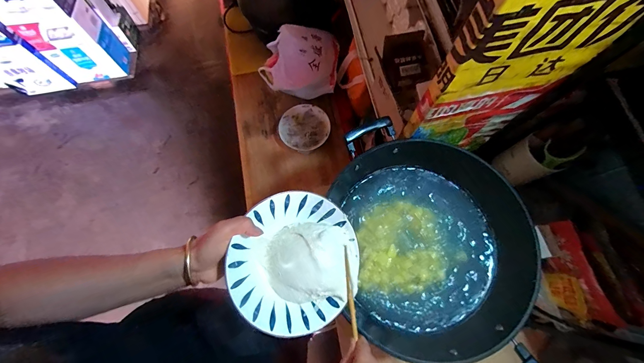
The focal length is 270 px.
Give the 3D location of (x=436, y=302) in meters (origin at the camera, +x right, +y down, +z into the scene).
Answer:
(0.217, 0.230, 0.520)

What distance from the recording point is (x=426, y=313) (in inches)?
20.10

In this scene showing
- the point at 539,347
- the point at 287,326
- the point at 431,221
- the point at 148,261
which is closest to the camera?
the point at 148,261

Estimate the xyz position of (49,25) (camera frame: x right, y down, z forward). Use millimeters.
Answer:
(-1386, -794, 1395)

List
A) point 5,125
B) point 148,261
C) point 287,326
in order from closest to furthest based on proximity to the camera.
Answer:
point 148,261, point 287,326, point 5,125

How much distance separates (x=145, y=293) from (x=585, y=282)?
695 mm

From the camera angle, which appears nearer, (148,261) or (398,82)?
(148,261)

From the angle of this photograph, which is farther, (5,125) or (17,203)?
(5,125)

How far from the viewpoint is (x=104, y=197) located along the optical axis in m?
1.571

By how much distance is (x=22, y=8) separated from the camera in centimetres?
130.3

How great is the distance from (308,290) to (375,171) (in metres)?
0.297

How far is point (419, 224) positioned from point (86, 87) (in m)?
2.245

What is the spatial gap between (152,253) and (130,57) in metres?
2.105

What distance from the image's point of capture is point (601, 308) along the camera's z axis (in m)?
0.475

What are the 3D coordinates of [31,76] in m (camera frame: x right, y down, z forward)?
(-1.736, -0.629, 1.635)

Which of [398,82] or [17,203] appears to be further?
[17,203]

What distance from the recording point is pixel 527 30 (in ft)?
0.994

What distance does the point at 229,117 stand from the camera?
1.713 metres

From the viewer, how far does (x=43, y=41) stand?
1477 mm

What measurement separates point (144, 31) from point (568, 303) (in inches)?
100.05

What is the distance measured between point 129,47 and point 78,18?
0.471 m

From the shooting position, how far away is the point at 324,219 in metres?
0.435

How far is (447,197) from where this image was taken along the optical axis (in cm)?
57.7
